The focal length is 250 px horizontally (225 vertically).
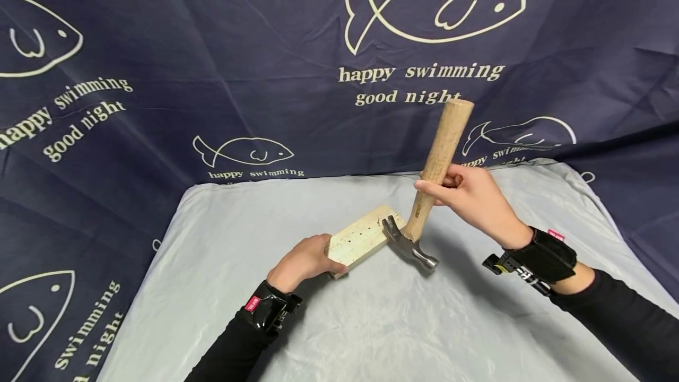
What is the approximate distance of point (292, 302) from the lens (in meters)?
0.375

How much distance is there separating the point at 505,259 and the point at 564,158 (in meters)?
0.482

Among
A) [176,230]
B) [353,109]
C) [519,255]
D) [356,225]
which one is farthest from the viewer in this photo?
[176,230]

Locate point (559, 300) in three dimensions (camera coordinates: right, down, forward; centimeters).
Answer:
(27.7, 15.6, 31.6)

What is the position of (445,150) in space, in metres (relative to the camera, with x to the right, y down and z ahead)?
(0.141, -0.062, 0.343)

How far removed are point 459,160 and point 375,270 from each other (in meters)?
0.359

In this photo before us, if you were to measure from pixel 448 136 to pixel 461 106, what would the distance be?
44mm

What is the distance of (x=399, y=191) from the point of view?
0.650m

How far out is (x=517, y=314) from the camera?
44.6 cm

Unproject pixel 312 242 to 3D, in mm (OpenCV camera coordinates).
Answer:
(-54, 99, 431)

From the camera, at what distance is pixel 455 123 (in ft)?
1.036

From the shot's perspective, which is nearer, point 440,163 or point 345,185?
point 440,163

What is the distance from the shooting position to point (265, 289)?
0.354m

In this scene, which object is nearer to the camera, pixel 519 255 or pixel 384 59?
pixel 519 255

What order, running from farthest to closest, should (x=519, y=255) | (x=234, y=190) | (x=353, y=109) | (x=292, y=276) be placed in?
1. (x=234, y=190)
2. (x=353, y=109)
3. (x=292, y=276)
4. (x=519, y=255)

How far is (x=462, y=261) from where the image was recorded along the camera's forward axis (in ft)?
1.699

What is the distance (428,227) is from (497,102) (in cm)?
31.9

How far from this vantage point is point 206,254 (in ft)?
1.852

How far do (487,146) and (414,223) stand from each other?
13.19 inches

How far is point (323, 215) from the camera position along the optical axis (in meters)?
0.628

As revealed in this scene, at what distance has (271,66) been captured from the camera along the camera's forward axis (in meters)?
0.400

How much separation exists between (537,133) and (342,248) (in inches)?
20.12

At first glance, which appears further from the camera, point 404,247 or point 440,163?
point 404,247
